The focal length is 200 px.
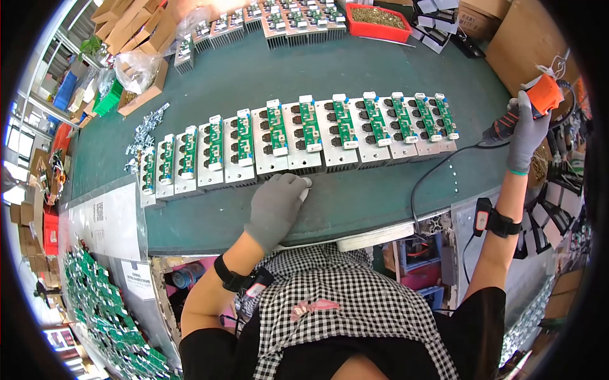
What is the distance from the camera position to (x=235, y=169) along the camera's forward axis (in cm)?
33.2

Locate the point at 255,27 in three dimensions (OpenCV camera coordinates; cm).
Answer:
(-14.9, -50.4, 47.2)

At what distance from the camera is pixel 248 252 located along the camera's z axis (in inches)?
10.93

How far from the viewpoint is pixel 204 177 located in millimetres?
333

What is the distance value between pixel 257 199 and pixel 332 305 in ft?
0.622

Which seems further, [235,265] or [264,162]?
[264,162]

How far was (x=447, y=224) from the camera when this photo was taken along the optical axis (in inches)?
13.82

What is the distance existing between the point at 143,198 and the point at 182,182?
0.127 m

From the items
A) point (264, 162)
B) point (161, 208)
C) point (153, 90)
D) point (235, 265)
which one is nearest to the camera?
point (235, 265)

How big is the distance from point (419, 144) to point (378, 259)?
0.890 metres

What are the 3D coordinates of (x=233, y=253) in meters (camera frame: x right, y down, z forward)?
(-0.106, 0.112, 0.279)

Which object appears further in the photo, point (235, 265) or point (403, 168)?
point (403, 168)

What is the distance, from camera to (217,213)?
1.210 ft

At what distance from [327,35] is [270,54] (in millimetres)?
171

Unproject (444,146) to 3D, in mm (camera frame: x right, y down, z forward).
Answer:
(290, -73, 314)

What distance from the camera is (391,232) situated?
38.5 cm

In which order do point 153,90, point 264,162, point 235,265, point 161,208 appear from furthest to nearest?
point 153,90 → point 161,208 → point 264,162 → point 235,265

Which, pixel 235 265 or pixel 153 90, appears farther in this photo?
pixel 153 90

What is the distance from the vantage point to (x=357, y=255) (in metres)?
0.480

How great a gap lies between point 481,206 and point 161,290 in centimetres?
73.4

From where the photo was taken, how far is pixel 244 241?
0.940 feet

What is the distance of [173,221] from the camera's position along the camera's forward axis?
37.2 cm

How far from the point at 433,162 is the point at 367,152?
0.178m
